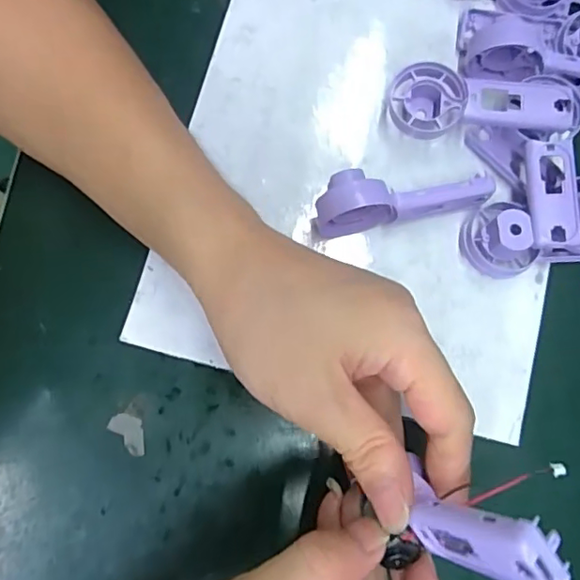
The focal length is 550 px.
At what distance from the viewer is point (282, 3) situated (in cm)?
30.9

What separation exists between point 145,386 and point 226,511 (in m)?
0.074

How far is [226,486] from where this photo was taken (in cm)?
28.9

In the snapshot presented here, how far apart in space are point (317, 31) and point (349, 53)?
23mm

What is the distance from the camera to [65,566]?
11.22 inches

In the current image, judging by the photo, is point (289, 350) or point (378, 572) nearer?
point (289, 350)

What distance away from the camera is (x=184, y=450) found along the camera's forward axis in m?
0.286

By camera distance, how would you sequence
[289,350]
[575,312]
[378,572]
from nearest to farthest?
[289,350] → [378,572] → [575,312]

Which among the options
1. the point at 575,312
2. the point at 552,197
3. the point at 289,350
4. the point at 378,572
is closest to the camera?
the point at 289,350

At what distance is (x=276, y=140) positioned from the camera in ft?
1.001

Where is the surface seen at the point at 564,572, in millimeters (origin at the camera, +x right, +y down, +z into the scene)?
(83, 85, 171)

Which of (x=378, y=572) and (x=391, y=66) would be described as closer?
(x=378, y=572)

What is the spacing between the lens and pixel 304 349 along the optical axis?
20.4 centimetres

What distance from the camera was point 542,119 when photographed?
27.3 centimetres

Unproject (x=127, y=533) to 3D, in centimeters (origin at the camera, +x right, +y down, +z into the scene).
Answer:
(-7.9, 11.8, 28.7)

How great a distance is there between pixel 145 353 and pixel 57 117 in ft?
0.400

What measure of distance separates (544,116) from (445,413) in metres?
0.167

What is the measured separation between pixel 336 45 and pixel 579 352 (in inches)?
8.68

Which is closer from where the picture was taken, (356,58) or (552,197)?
(552,197)

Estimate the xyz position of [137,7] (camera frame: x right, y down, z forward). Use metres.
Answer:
(-0.087, -0.162, 0.307)

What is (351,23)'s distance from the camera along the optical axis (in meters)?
0.309

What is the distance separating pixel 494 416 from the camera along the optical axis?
0.288m

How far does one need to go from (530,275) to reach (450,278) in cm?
4.4
